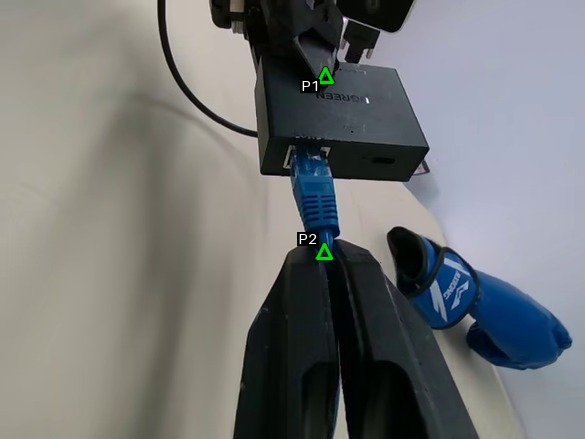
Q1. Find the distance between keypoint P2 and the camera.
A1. 90 mm

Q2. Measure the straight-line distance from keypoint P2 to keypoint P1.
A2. 78 mm

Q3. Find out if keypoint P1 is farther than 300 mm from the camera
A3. no

